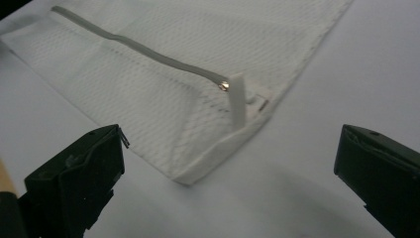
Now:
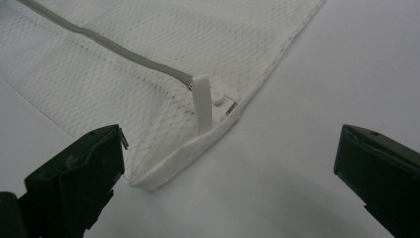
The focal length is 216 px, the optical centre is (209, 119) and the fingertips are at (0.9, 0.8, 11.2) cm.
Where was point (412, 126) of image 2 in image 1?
out of view
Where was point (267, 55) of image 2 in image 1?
[297, 53]
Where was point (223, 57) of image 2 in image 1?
[252, 56]
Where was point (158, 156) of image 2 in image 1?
[196, 151]
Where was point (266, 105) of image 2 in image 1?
[298, 102]
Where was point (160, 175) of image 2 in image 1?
[198, 169]
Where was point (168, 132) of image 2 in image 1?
[204, 129]
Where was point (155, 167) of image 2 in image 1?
[193, 161]
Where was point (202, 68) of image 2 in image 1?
[232, 68]
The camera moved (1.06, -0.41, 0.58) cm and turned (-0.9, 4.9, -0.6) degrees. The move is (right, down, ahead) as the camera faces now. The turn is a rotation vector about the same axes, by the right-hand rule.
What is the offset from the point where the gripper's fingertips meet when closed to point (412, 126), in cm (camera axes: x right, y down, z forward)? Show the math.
Match in image 1: out of view, so can't triangulate
Estimated depth ≈ 14.2 cm
Right of the camera ≈ 13.5 cm
Down from the camera ≈ 0.5 cm
From the fingertips = (right, down, depth) − fingertips = (13.5, 0.5, 14.2) − (0.9, 0.8, 11.2) = (12.6, -0.3, 3.0) cm
If I closed now, would that point be between the fingertips? no
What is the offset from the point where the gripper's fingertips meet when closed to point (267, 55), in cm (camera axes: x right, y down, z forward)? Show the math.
Match in image 1: (297, 53)
Lens distortion: small
With the camera's turn undone = (297, 53) rotated by (0.9, -4.9, 0.6) degrees = (277, 52)
Parallax in x = 277 − 267 = 10 px
Pixels from centre = 277 − 209 = 68 px
Depth = (focal length × move right − pixels from centre × move ahead) / parallax = (216 × 1.06 − 68 × 0.58) / 10 = (228.96 − 39.44) / 10 = 189.52 / 10 = 19.0 cm
Right of the camera = (x − centre x) × depth / focal length = (267 − 209) × 19.0 / 216 = 5.1 cm
Down from the camera = (y − centre y) × depth / focal length = (55 − 119) × 19.0 / 216 = -5.6 cm
From the fingertips = (right, down, depth) − fingertips = (5.1, -5.6, 19.0) − (0.9, 0.8, 11.2) = (4.2, -6.4, 7.8) cm
If I closed now, would that point be between the fingertips? no
